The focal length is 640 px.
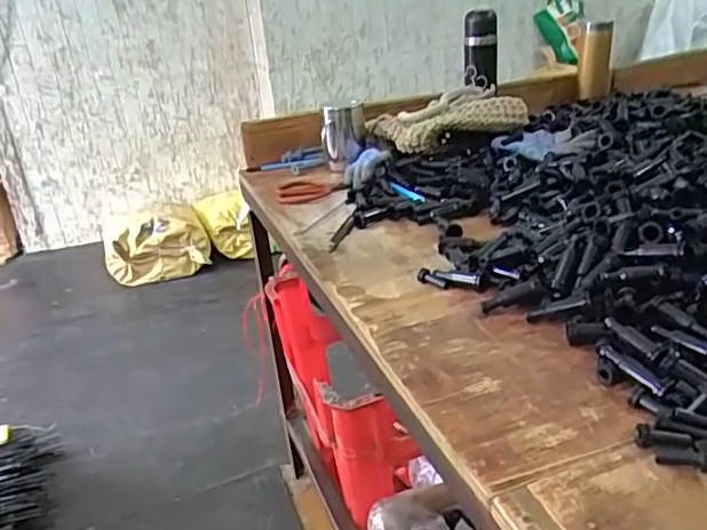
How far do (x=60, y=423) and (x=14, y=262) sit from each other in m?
1.07

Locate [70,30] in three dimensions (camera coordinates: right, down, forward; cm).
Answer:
(-111.2, -92.3, 252.1)

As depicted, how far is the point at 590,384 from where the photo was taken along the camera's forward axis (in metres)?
0.56

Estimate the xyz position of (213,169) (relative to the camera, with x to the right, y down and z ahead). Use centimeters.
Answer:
(-60.3, -41.1, 276.2)

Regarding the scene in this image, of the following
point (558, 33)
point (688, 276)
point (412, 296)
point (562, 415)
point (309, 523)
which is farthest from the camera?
point (558, 33)

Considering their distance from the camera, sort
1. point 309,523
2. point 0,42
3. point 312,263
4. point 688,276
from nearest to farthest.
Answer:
1. point 688,276
2. point 312,263
3. point 309,523
4. point 0,42

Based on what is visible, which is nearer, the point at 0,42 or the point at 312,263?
the point at 312,263

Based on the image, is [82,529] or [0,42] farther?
[0,42]

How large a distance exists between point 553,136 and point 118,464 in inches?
52.34

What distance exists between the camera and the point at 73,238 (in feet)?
8.85

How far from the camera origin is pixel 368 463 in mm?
1034

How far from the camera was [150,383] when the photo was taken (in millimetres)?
1918

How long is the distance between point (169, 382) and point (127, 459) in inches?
11.40

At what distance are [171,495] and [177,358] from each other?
622 millimetres

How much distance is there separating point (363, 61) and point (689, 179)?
2.08 meters

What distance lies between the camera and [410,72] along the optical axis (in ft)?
8.99

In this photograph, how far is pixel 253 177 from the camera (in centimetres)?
114.3

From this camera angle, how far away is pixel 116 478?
1.53 m

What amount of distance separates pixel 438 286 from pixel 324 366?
2.036ft

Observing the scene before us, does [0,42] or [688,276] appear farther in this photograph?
[0,42]

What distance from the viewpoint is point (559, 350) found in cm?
60.8

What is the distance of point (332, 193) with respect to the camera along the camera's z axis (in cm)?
102.6

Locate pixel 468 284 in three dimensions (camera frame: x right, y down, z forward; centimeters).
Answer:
(13.0, 2.3, 72.4)
